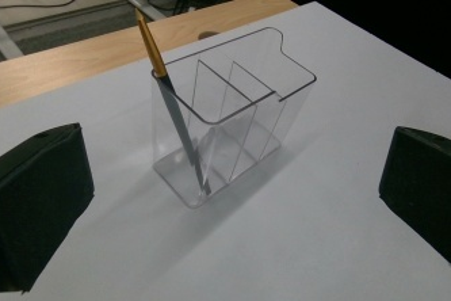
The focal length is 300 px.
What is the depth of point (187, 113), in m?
0.175
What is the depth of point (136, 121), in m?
0.296
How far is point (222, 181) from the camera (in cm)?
25.1
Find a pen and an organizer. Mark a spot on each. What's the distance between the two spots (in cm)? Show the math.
Pen: pixel (160, 71), depth: about 18.6 cm
Organizer: pixel (252, 109), depth: about 18.8 cm
Gap across the image: about 6.3 cm
Depth gap = 18.8 - 18.6 = 0.2 cm
Straight-line distance = sqrt(gap across the image^2 + depth gap^2) = sqrt(6.3^2 + 0.2^2) = 6.3 cm
